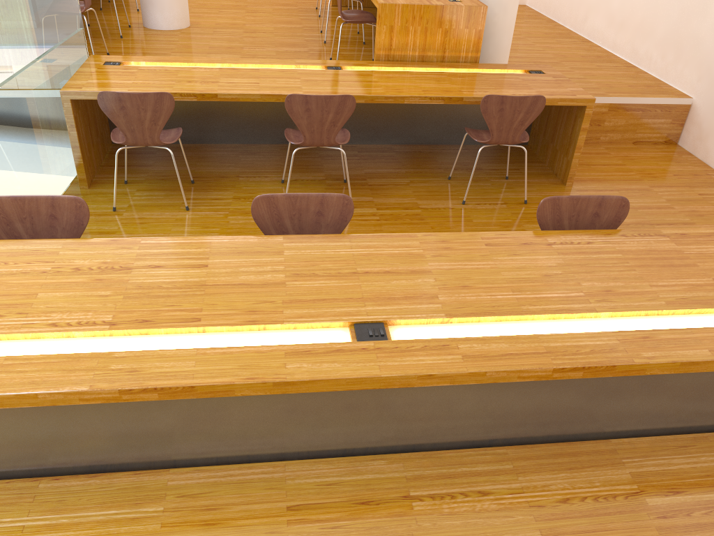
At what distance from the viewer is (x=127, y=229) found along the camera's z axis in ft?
11.2

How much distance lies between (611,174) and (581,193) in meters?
0.48

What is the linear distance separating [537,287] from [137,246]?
137cm

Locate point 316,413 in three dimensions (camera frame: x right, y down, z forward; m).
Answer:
(-0.11, 0.41, 1.72)

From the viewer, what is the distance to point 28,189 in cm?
325

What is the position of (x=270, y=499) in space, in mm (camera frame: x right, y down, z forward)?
(-236, 629, 1683)

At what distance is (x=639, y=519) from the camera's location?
1.69 metres

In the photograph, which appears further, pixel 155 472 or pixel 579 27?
pixel 579 27

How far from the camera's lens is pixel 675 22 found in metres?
5.01

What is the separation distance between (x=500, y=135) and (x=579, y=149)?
2.34 feet

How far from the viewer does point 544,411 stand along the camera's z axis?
184cm

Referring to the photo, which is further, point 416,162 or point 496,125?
point 416,162

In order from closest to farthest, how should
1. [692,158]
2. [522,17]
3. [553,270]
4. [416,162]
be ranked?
1. [553,270]
2. [416,162]
3. [692,158]
4. [522,17]

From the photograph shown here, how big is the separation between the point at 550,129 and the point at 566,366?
3.05 m

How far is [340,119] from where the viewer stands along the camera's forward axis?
11.3ft

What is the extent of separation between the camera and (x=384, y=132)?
4.59 m

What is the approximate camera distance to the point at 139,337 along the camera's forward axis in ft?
5.81

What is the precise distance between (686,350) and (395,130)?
312 centimetres

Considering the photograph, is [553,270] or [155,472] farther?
[553,270]

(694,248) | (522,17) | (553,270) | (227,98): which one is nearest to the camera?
(553,270)

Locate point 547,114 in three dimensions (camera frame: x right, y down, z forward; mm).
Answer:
(1368, -1102, 4451)

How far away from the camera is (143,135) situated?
337cm

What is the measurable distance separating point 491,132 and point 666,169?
1.71m
